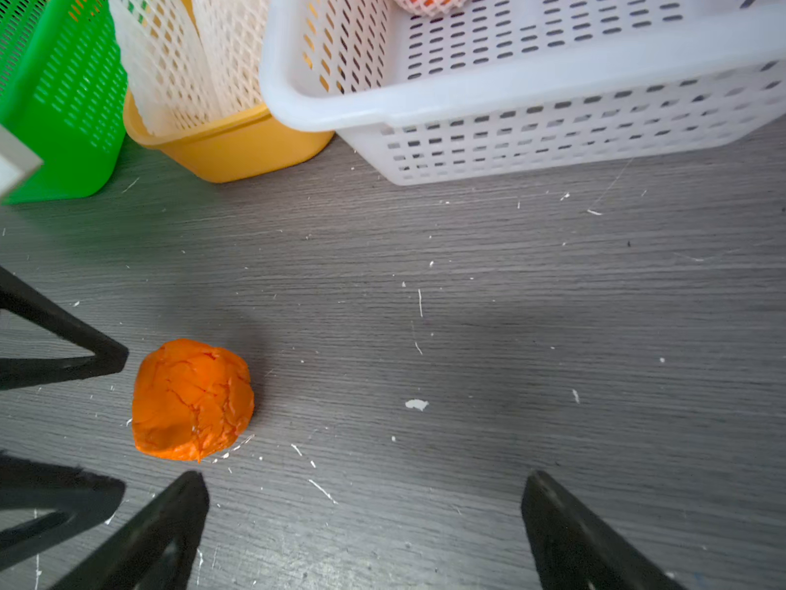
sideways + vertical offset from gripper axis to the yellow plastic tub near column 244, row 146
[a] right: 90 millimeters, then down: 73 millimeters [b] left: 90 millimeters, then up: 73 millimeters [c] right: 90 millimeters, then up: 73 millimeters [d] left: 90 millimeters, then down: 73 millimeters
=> b
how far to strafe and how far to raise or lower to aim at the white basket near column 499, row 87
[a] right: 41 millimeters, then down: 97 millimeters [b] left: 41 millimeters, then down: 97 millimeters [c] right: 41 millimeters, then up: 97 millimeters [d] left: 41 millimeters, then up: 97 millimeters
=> c
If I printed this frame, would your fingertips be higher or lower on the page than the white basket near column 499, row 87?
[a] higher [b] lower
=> b
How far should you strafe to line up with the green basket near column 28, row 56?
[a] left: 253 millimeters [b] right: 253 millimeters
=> a
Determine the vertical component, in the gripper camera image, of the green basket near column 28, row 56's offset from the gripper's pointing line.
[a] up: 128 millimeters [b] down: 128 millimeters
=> a
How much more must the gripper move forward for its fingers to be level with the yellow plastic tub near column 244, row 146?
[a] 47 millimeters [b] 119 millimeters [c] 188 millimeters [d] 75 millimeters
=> c
